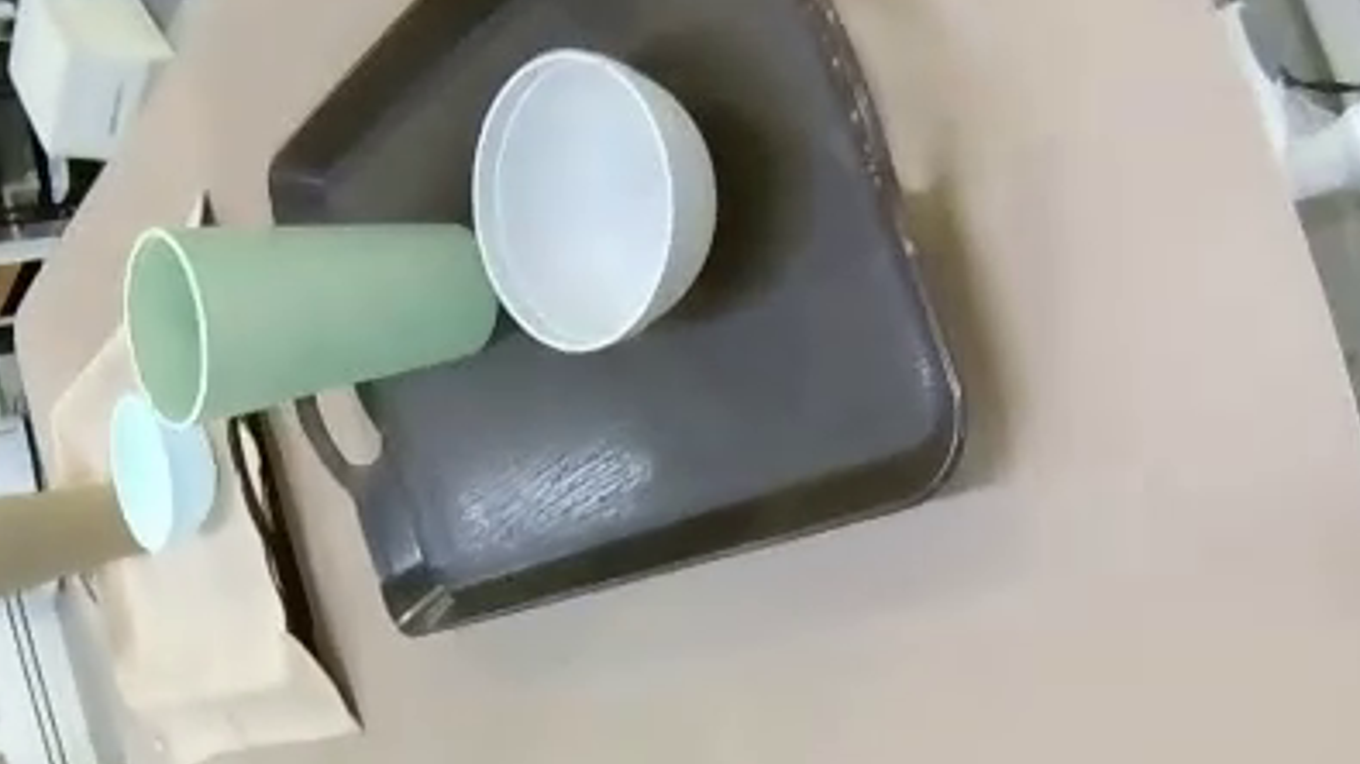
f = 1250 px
Question: To reach the light blue bowl at (163, 469), does the dark tray at (783, 407) need to go left or right, judging by the image?
Answer: left

Question: To get to the mint green tumbler in this view, which way must the dark tray at (783, 407) slide, left or right?
Answer: left

Question: Judging by the photo, is the white bowl at (593, 166) more to the left or more to the right than the light blue bowl at (163, 469)?
Answer: right

Question: The light blue bowl at (163, 469) stays put; to reach it, must the mint green tumbler move farther from the camera or closer to it?
Answer: farther

